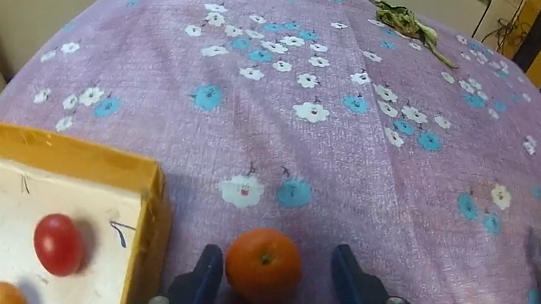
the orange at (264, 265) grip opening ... 0.033 m
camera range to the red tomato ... 0.098 m
